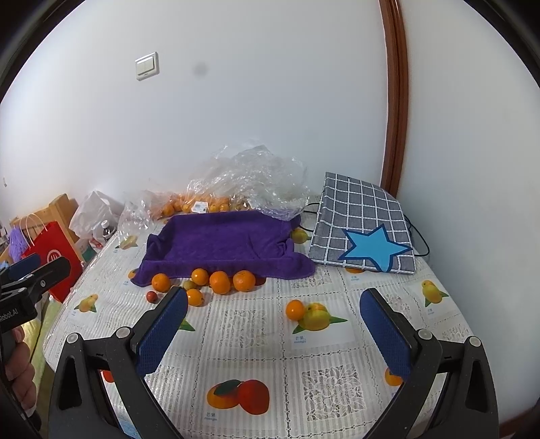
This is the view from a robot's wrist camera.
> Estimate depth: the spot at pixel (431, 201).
46.2 centimeters.
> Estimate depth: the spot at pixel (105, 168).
63.1 centimeters.
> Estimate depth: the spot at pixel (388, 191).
68.1 centimeters.
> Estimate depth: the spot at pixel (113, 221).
63.7 centimeters.
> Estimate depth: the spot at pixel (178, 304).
9.8 centimeters.
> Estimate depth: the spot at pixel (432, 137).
40.8 centimeters.
